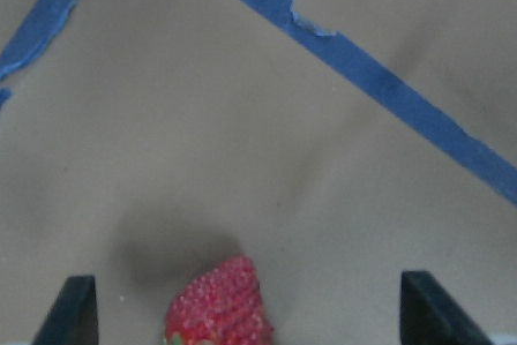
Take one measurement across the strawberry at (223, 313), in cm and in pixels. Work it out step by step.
True span ≈ 2.7 cm
Edges: (166, 313), (264, 313)
Apparent span = 264 − 166 = 98 px
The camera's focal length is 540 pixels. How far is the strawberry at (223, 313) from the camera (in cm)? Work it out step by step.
Distance = focal length × true span / apparent span = 540 × 2.7 / 98 = 14.9 cm
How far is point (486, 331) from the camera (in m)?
0.184
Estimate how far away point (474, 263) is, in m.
0.179
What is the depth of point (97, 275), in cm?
16.3
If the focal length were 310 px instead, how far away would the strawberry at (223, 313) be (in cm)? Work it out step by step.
Distance = focal length × true span / apparent span = 310 × 2.7 / 98 = 8.5 cm
